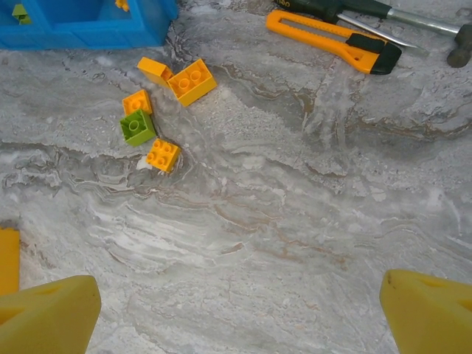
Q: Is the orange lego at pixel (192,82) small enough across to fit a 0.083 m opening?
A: yes
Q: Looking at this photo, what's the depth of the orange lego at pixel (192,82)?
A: ~34 cm
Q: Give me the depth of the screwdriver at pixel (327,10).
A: ~31 cm
